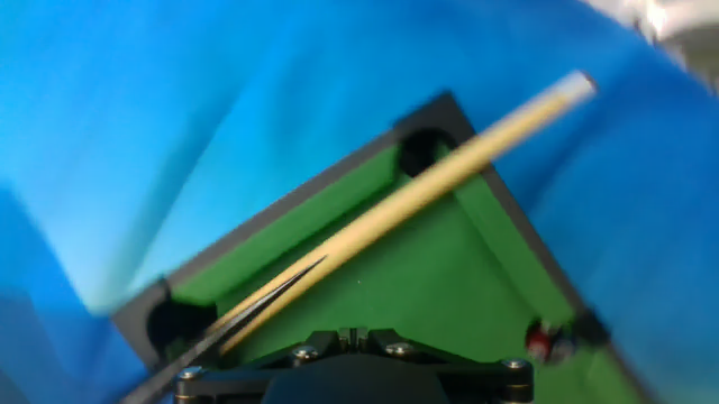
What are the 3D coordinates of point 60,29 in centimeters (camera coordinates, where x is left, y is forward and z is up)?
(20.6, 34.7, 11.4)

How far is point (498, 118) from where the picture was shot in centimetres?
35.1

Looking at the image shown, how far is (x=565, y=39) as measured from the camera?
344 millimetres

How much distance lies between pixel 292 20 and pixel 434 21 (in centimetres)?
9.6

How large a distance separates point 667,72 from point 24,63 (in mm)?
440

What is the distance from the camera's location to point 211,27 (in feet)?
1.133

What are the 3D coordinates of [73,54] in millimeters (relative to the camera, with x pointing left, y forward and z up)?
(198, 349, 98)

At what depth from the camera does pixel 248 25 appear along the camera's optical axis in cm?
34.5

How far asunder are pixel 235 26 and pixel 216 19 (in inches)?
0.53

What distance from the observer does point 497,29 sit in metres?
0.345

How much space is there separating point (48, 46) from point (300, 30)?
0.567 feet

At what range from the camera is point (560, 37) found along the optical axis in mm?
344

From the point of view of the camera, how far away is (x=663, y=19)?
0.339 metres

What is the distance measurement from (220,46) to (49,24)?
0.117 meters

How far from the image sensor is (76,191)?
0.361 meters

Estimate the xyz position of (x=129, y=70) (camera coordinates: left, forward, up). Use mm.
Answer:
(160, 350, 87)

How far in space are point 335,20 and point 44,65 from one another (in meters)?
0.203

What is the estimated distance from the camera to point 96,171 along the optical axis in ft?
1.180
